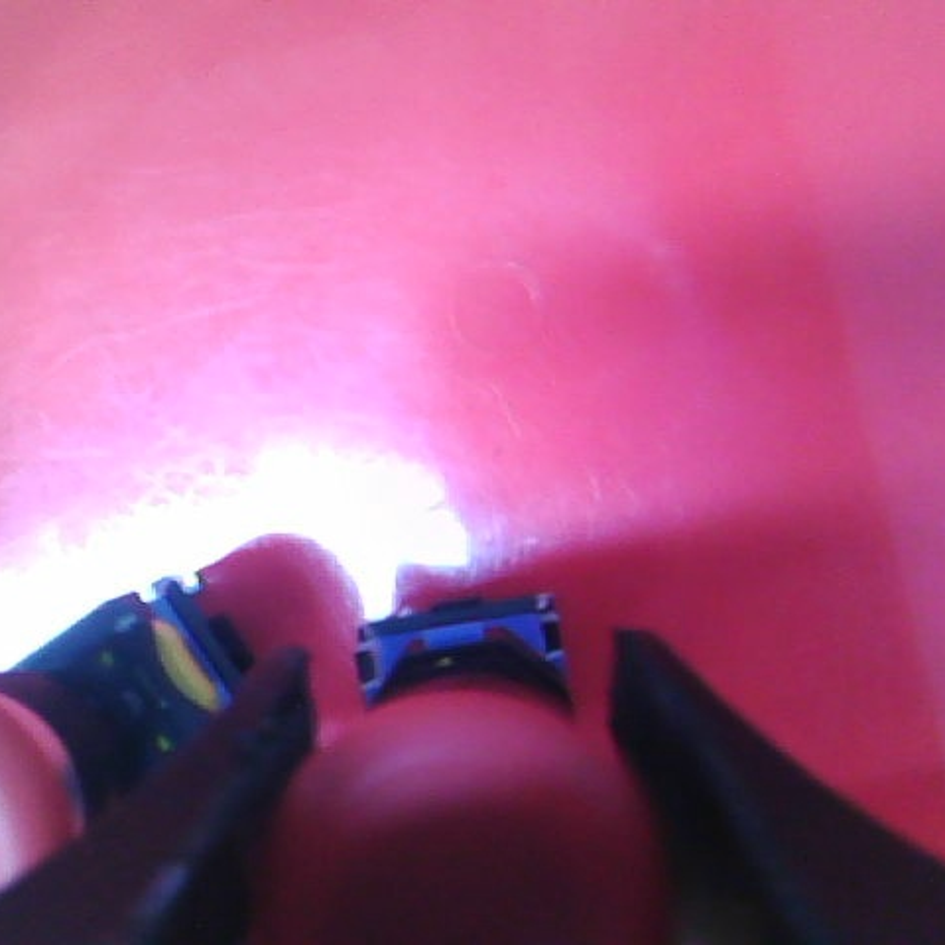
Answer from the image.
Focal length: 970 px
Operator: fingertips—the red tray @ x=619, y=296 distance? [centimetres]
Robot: 7.6
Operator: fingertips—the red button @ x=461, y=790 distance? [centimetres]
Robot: 3.3
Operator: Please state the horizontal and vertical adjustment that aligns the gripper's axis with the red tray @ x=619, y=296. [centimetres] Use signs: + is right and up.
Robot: [2.4, 3.8]
